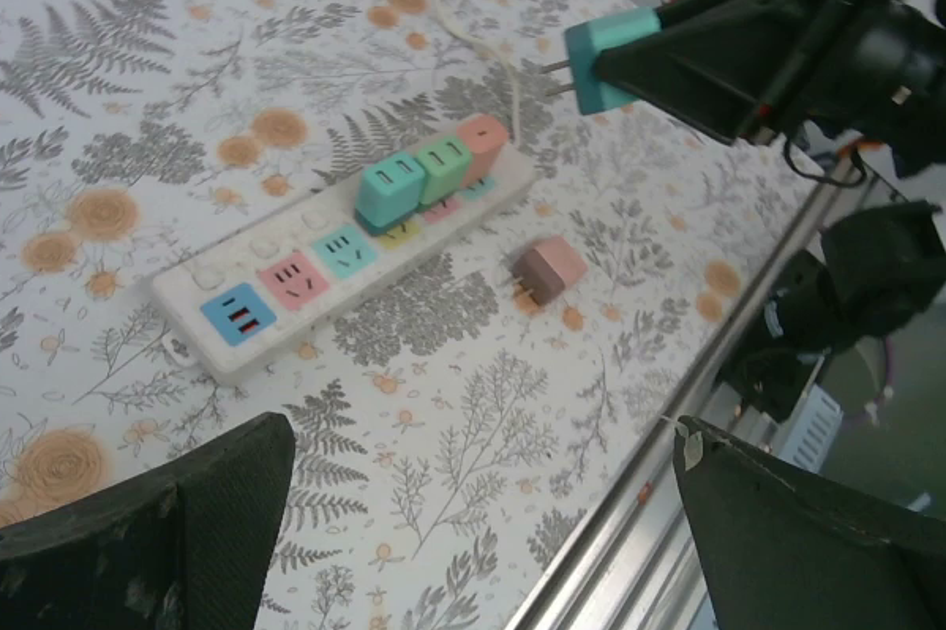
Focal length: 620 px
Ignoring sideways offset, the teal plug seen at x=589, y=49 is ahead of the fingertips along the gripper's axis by 0.23 m.
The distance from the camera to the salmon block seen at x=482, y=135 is 0.45 m.
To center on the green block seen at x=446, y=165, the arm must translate left.
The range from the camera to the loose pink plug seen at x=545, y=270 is 0.48 m.
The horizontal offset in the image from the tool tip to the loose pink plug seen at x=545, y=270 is 0.05 m right.
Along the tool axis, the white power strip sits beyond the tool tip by 0.19 m.
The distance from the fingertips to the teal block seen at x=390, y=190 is 0.28 m.
